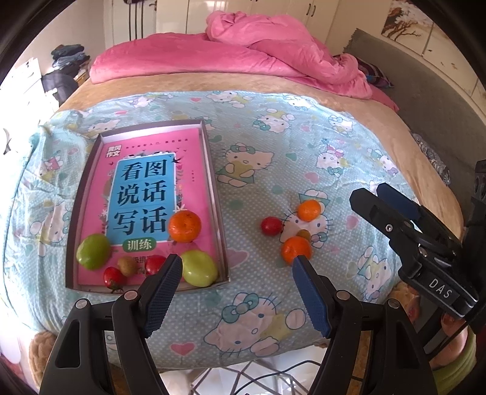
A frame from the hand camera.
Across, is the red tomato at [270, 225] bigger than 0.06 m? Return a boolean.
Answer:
False
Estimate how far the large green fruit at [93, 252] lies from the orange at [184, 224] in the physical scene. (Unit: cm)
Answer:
Somewhere around 12.8 cm.
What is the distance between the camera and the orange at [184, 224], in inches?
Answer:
8.6 in.
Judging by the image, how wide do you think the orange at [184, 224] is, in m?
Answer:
Roughly 0.041 m.
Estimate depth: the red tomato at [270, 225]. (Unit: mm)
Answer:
Close to 264 mm.
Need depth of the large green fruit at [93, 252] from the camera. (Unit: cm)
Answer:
It's about 17.7 cm away.
